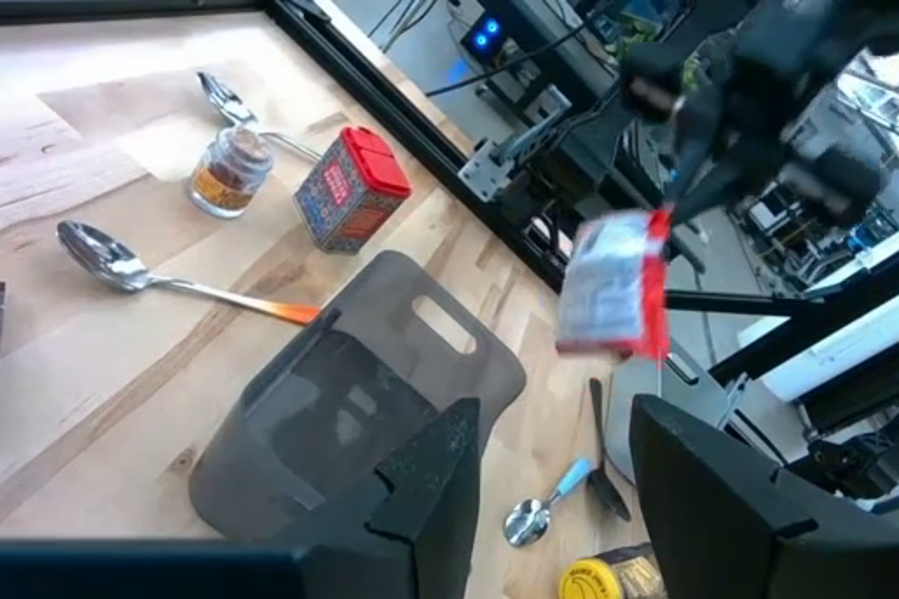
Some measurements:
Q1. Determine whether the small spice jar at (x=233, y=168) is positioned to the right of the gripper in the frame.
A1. no

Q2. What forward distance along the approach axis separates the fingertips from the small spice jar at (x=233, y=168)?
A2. ~29.9 centimetres

